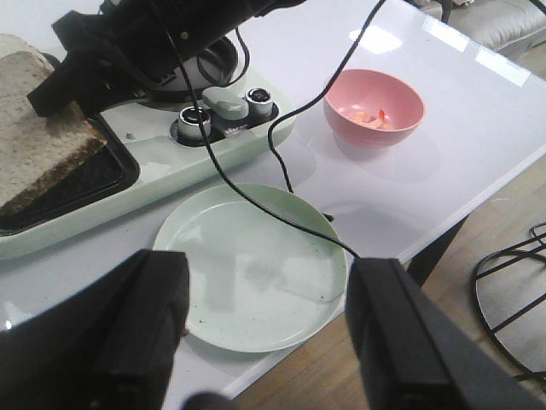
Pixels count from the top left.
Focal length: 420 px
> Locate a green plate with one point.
(256, 273)
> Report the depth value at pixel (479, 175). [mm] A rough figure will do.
563 mm
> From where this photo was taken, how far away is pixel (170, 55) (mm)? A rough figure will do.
328 mm
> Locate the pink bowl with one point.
(375, 98)
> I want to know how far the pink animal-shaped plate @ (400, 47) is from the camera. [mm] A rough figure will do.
not found
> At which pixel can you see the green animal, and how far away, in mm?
not visible
